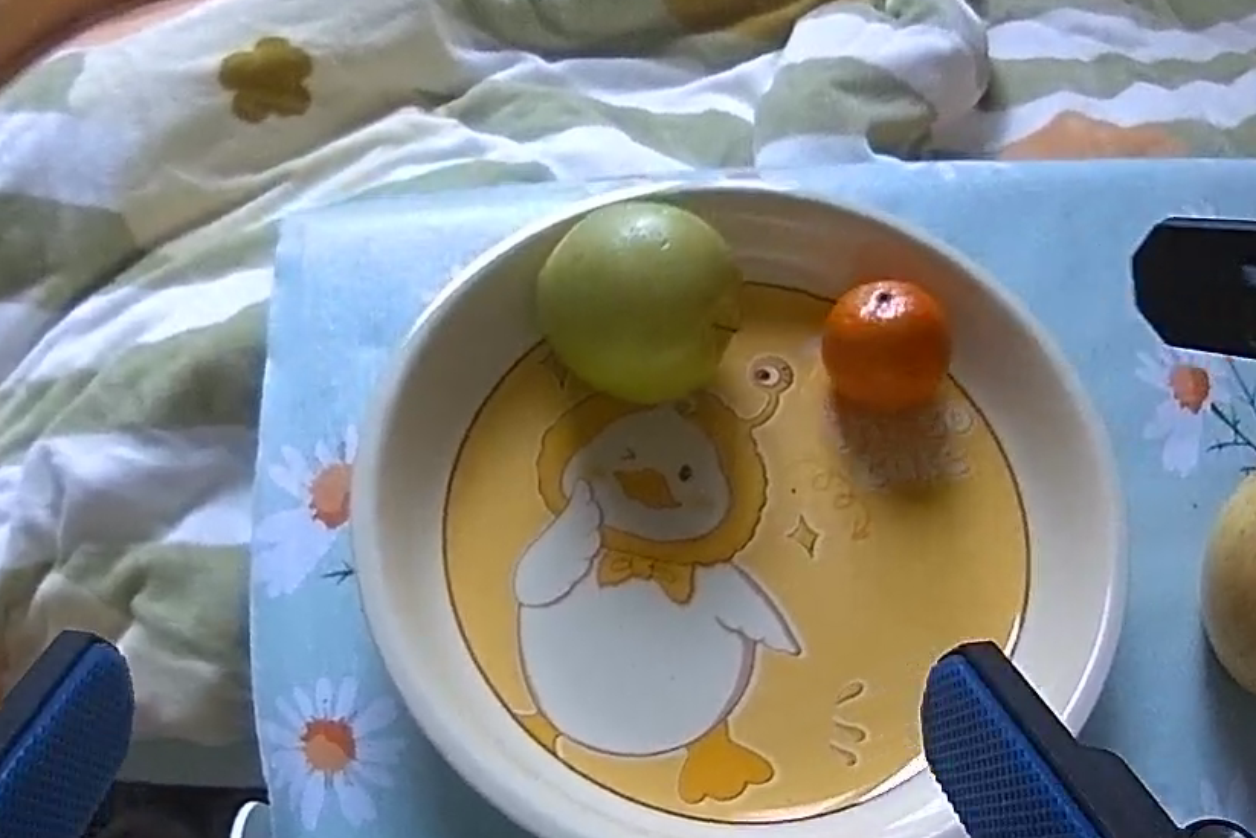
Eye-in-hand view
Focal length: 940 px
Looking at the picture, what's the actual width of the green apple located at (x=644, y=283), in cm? 5.2 centimetres.
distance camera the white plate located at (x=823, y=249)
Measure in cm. 27.7 centimetres.
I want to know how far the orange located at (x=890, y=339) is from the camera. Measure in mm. 243 millimetres.
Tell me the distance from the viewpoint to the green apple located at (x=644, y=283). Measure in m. 0.238 metres.
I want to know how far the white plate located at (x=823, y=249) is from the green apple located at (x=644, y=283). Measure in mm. 73 millimetres.
